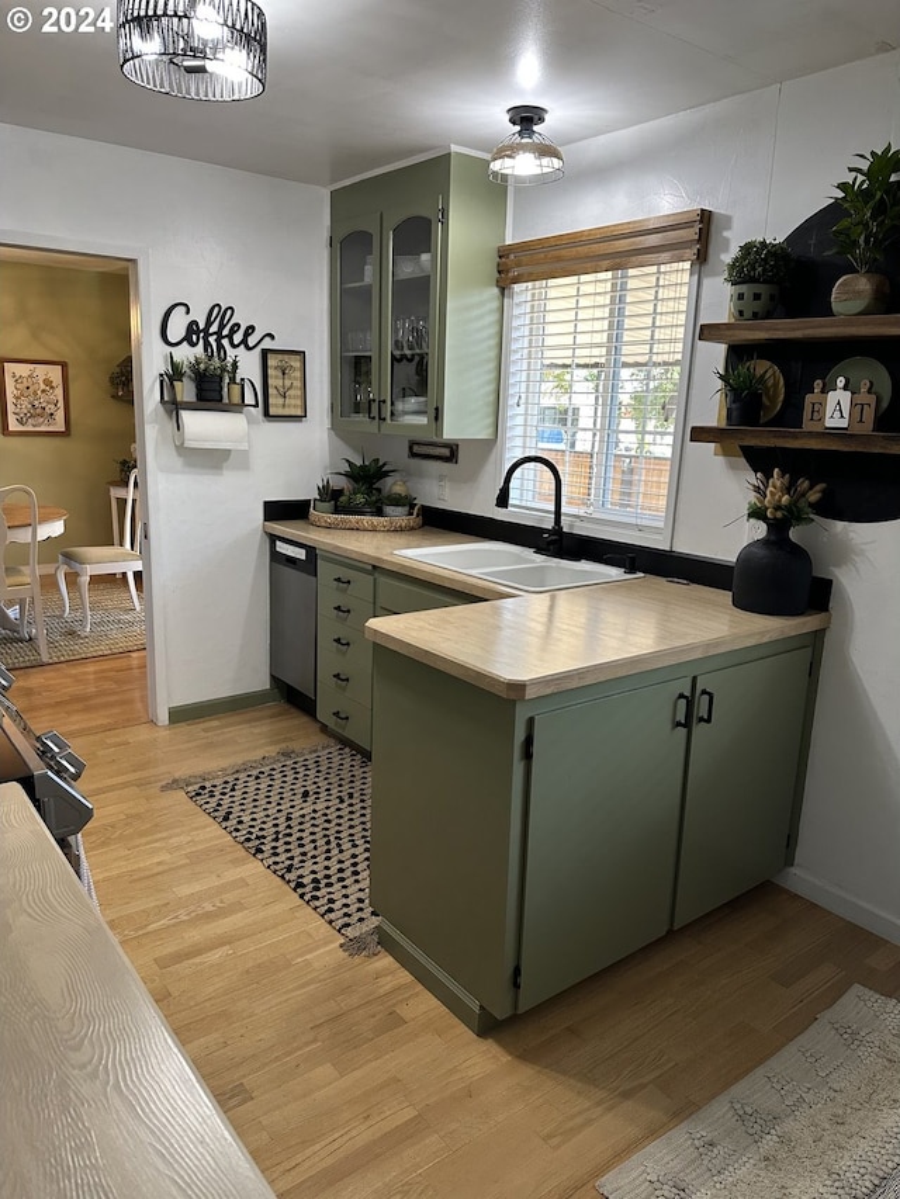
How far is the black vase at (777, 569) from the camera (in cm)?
243.0
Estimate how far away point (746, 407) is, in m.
2.56
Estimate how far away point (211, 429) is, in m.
3.68
